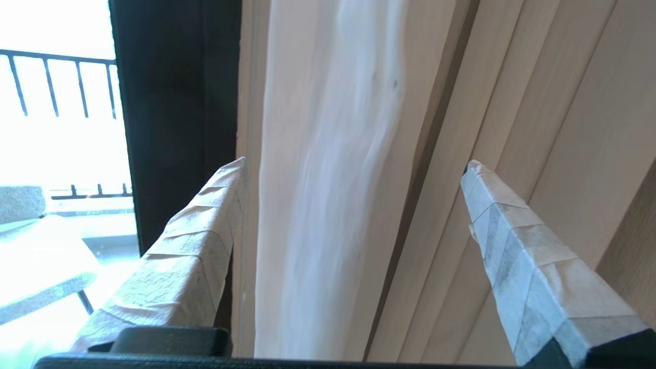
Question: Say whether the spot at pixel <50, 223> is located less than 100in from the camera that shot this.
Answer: yes

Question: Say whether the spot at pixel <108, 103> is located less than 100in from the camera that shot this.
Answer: yes

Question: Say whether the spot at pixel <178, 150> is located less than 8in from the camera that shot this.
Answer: no

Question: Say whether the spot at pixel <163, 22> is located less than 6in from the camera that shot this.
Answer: no

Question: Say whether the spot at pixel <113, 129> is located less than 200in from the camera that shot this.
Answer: yes

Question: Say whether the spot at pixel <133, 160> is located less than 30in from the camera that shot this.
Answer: yes

